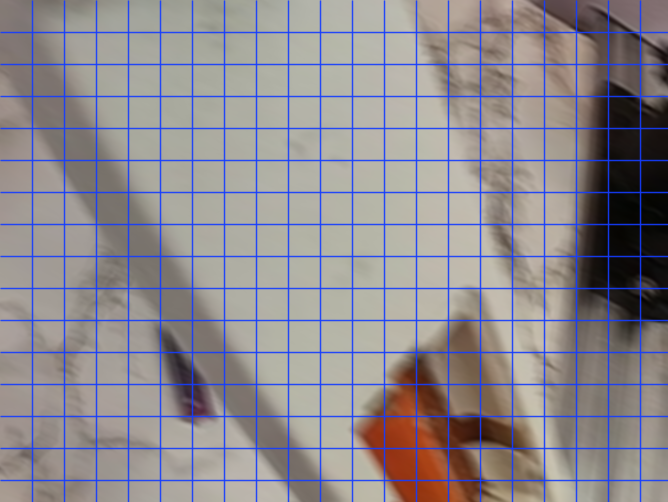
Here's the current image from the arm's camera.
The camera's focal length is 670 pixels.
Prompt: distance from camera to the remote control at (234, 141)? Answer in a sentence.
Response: The range from the camera to the remote control at (234, 141) is 0.054 m.

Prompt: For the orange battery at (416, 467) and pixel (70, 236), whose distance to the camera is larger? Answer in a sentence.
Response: Of the orange battery at (416, 467) and pixel (70, 236), the one sitting further away is pixel (70, 236).

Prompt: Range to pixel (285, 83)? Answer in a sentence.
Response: The estimated depth of pixel (285, 83) from the camera is 0.056 m.

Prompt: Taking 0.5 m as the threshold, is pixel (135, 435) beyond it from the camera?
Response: No.

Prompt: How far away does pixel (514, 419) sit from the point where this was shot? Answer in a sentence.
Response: Pixel (514, 419) has a depth from the camera of 0.095 m.

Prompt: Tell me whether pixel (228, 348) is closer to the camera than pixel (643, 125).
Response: Yes.

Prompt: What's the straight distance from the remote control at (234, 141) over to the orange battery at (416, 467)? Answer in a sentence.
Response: The direct distance between the remote control at (234, 141) and the orange battery at (416, 467) works out to 0.047 m.

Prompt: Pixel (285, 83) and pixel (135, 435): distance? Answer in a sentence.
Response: distance from pixel (285, 83) to pixel (135, 435) is roughly 0.215 m

